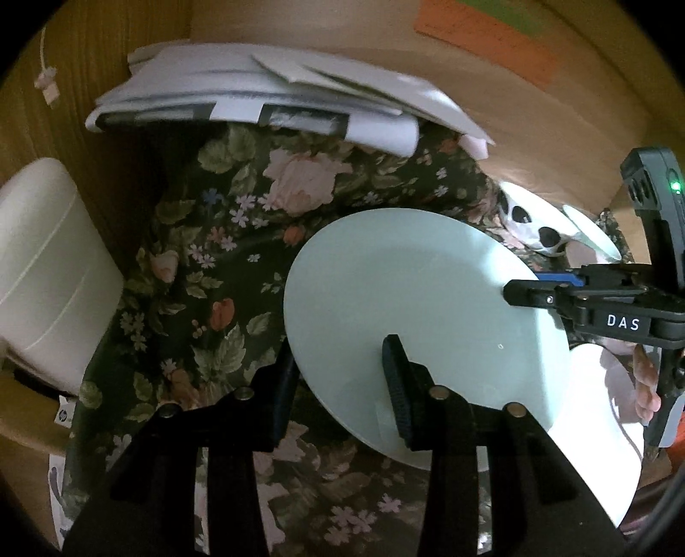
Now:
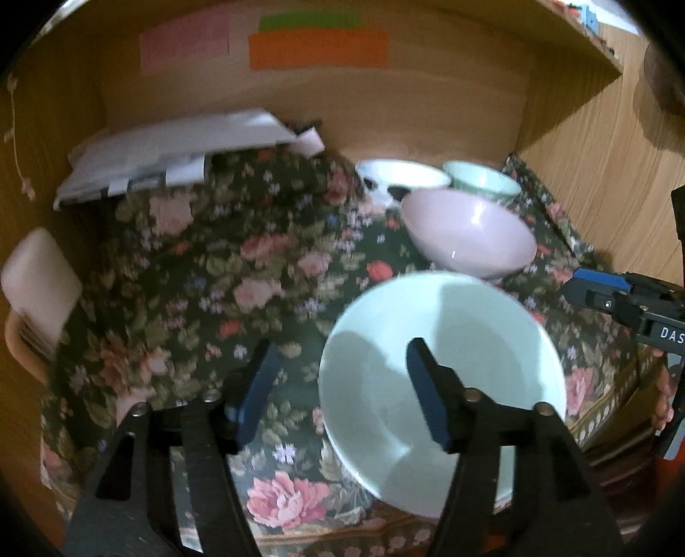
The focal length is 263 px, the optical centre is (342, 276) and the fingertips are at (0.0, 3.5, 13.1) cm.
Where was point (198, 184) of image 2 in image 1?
[373, 152]
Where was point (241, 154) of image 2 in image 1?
[425, 133]
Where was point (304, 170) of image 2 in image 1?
[471, 178]
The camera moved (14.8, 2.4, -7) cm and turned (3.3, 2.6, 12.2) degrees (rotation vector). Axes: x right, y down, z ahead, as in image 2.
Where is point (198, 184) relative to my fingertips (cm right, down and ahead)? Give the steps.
Same point in image 1: (373, 152)
Lens distortion: too large to triangulate
Depth by eye ≈ 25.0 cm
Right of the camera ≈ -16.1 cm
Down from the camera ≈ -10.3 cm
Offset = (right, down, depth) − fingertips = (-16.1, -10.3, 25.0) − (0.0, 3.5, 13.1) = (-16.1, -13.8, 11.9) cm
Between the fingers? no
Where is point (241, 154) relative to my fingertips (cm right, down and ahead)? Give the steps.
Same point in image 1: (425, 133)
Lens distortion: too large to triangulate
Depth by eye ≈ 26.0 cm
Right of the camera ≈ -11.5 cm
Down from the camera ≈ -13.9 cm
Offset = (right, down, depth) − fingertips = (-11.5, -13.9, 26.0) − (0.0, 3.5, 13.1) = (-11.5, -17.4, 12.9) cm
Between the fingers? no
